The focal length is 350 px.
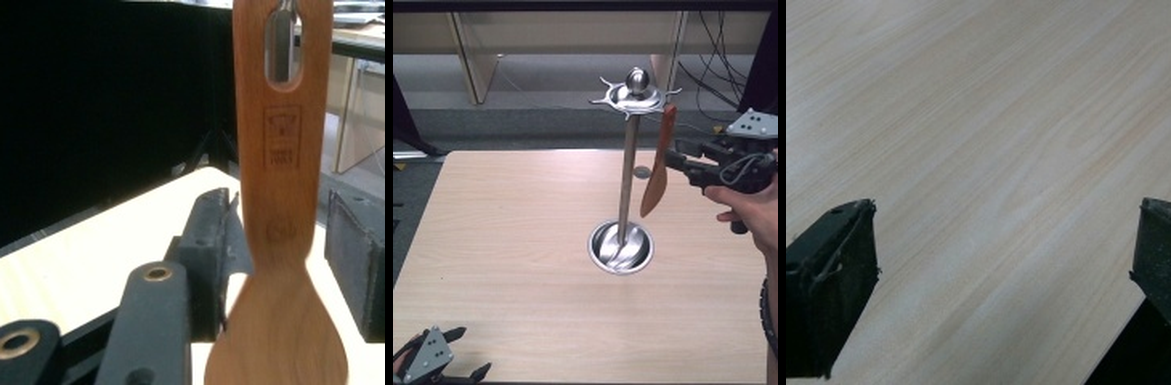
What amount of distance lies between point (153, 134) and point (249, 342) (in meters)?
1.259

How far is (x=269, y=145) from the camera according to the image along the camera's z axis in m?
0.089

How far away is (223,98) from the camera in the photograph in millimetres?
1549

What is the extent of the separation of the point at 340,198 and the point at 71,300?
499mm

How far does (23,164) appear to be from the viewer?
1027 mm

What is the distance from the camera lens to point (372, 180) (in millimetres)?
1950

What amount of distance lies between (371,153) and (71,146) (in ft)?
5.926

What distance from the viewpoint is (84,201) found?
1204mm

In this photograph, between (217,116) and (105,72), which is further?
(217,116)

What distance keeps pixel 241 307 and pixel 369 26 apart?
6.734ft

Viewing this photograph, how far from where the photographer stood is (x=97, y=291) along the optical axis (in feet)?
1.744

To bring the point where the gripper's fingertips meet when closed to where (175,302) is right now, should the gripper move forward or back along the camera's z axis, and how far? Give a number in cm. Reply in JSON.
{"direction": "back", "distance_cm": 4.8}

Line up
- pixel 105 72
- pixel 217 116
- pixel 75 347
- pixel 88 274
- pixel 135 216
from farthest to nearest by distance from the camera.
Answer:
pixel 217 116 > pixel 105 72 > pixel 135 216 > pixel 88 274 > pixel 75 347

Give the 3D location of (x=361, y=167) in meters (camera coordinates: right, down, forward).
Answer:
(1.070, -0.159, 2.073)

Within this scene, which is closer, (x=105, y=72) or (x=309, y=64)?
(x=309, y=64)

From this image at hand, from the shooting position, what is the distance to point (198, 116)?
147.2 centimetres

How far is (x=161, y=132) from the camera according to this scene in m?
1.353

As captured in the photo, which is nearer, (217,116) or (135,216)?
(135,216)

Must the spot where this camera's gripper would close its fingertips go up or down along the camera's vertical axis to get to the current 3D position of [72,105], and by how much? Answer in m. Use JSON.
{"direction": "up", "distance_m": 0.262}

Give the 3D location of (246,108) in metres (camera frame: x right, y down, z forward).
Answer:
(0.014, -0.021, 0.087)

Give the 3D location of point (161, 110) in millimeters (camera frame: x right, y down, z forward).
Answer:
(-110, -305, 1318)

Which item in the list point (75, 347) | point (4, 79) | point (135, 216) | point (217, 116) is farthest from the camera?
point (217, 116)

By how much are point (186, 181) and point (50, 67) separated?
1.753 ft

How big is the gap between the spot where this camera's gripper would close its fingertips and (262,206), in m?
0.017

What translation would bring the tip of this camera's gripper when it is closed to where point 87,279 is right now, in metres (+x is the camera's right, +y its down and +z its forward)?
(-0.181, 0.123, 0.443)

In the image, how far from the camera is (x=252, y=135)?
8.9cm
